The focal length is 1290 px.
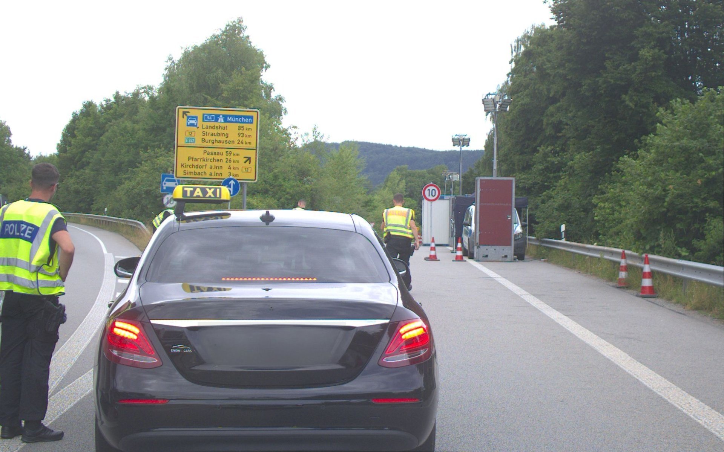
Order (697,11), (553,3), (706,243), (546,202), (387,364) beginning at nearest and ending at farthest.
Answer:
(387,364) < (706,243) < (697,11) < (553,3) < (546,202)

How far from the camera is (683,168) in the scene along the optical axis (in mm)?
25510

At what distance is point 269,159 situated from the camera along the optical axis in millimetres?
52090

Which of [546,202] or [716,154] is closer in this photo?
[716,154]

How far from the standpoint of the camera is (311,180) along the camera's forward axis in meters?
61.0

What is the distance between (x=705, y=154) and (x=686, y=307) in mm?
4456

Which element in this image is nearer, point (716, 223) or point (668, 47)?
point (716, 223)

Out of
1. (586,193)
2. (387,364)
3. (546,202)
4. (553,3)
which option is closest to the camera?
(387,364)

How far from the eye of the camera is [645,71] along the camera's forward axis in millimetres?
40176

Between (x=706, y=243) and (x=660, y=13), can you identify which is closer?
(x=706, y=243)

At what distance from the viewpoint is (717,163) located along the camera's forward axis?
24.1m

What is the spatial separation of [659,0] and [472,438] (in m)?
34.8

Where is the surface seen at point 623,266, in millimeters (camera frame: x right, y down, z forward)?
(6074, 1019, 29754)

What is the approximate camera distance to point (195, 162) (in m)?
51.7

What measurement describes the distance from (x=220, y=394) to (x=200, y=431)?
204 mm

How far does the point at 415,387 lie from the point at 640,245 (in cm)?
2435

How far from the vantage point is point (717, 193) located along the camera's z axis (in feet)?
78.4

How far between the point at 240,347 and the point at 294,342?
0.89ft

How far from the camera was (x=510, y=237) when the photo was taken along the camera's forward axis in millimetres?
41335

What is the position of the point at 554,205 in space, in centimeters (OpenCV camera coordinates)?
(736, -60, 4888)

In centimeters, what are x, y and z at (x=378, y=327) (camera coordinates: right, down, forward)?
(9, 51, 621)

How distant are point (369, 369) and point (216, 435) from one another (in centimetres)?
79

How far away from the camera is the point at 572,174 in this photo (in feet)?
187
